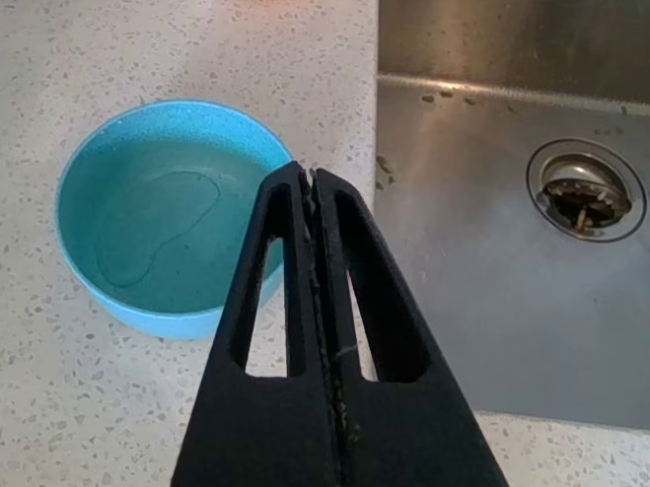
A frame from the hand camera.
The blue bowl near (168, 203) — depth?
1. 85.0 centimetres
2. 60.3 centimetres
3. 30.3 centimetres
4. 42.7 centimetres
3
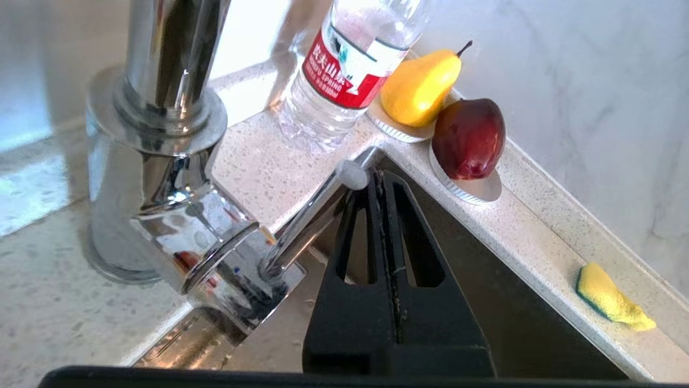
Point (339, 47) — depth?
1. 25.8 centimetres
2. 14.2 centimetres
1
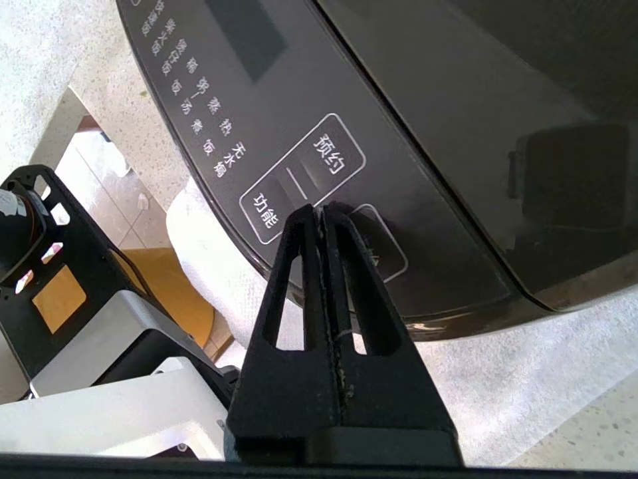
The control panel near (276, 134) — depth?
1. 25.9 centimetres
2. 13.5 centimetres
2
